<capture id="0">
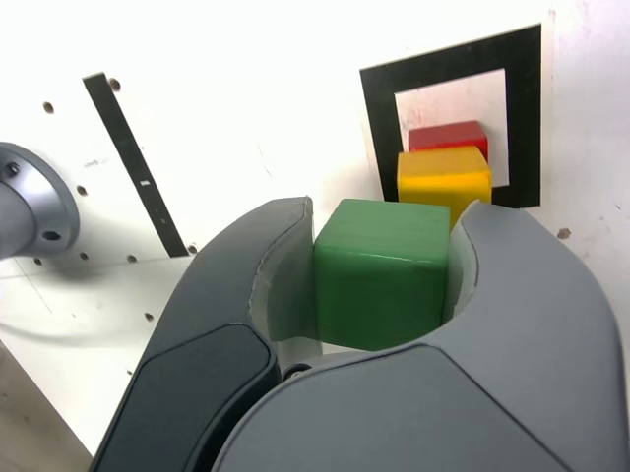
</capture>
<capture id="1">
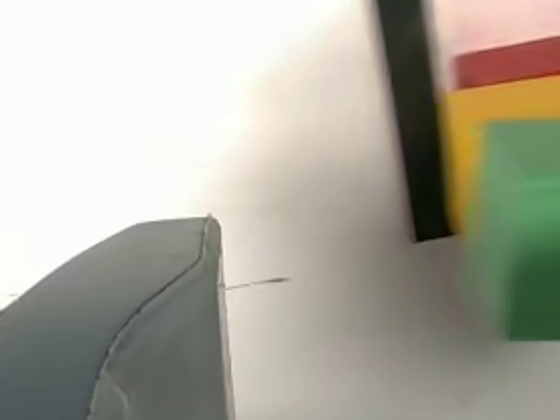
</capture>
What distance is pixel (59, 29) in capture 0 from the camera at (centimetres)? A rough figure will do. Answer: 25 cm.
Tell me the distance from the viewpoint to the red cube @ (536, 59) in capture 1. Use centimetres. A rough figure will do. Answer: 26 cm.
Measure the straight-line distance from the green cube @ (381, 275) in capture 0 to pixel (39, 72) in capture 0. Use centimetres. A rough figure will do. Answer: 30 cm.
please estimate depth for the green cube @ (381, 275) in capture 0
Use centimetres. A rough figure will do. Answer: 11 cm.
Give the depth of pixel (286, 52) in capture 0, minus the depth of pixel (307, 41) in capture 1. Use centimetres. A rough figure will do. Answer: -4 cm.
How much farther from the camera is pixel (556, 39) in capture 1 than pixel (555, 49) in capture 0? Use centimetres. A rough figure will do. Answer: 6 cm.
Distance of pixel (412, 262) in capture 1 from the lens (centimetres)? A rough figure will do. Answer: 31 cm.
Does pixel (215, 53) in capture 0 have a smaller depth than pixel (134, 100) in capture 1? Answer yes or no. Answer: Yes.
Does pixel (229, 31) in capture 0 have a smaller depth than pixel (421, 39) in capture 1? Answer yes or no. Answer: Yes.
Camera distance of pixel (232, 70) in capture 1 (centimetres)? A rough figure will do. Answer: 28 cm.
